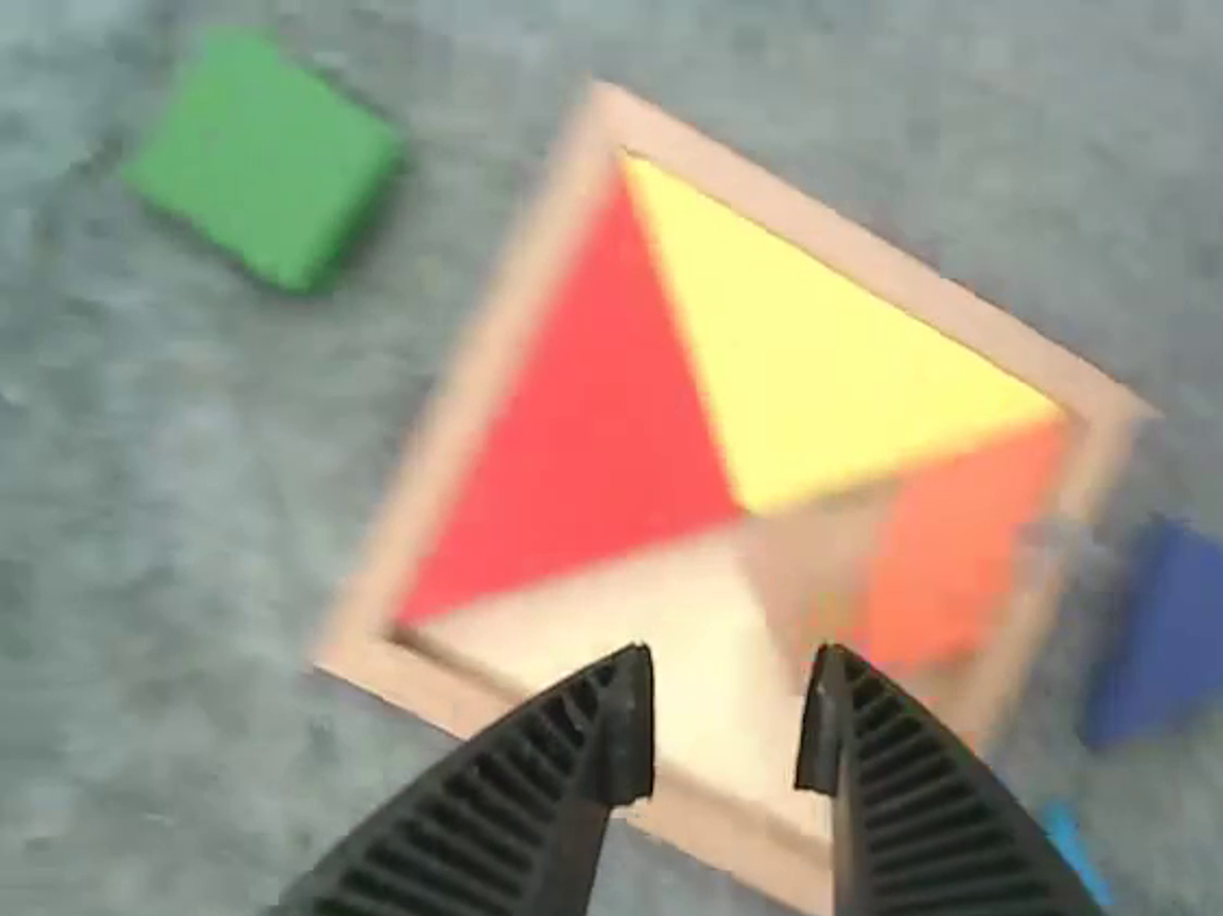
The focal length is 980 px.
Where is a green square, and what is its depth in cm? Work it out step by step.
Location: (264, 153)
Edges: (213, 244), (323, 77)
Apparent size = sqrt((323 - 213)**2 + (244 - 77)**2) = 200 px
Actual size ~ 3.9 cm
Depth = focal length * actual size / apparent size = 980 * 3.9 / 200 = 19.1 cm
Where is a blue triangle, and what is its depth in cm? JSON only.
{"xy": [1197, 621], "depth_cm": 21.1}
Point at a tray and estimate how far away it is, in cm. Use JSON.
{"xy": [475, 397], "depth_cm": 19.4}
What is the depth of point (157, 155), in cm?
18.5
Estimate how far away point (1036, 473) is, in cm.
20.9
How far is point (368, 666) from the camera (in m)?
0.19
